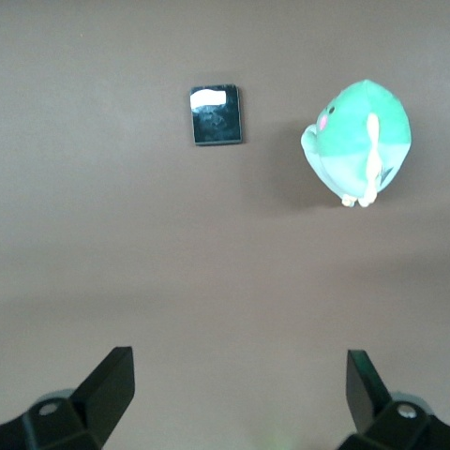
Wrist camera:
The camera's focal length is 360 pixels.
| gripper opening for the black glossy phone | 0.073 metres |
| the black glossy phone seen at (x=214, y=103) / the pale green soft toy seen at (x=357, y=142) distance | 0.258 metres |
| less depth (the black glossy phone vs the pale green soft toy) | The pale green soft toy |
